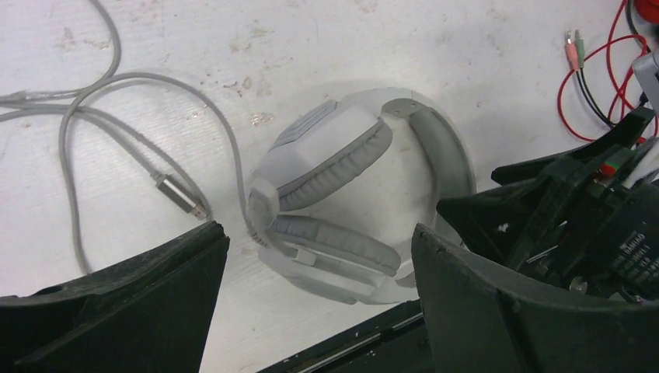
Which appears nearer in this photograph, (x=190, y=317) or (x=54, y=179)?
(x=190, y=317)

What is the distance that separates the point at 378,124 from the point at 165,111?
0.178 meters

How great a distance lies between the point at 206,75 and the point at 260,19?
7.0 centimetres

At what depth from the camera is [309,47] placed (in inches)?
12.20

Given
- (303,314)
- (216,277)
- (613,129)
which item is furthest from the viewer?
(303,314)

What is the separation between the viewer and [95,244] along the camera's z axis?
0.273m

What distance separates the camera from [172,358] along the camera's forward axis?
0.325ft

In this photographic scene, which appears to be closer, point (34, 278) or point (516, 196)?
point (516, 196)

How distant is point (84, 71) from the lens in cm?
26.1

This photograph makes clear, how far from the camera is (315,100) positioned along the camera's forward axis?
0.316 meters

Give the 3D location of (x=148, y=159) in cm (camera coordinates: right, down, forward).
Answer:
(-14.9, -2.6, 27.9)

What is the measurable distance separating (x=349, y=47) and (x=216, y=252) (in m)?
0.256

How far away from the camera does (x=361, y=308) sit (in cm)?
34.8

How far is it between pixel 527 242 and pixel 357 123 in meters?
0.131

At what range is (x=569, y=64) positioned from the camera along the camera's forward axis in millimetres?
400

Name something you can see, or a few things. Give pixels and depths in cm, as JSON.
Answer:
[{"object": "metal plug", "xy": [180, 195], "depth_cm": 28.5}]

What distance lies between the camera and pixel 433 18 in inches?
13.54

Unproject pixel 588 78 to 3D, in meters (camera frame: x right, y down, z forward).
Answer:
(0.323, -0.139, 0.411)
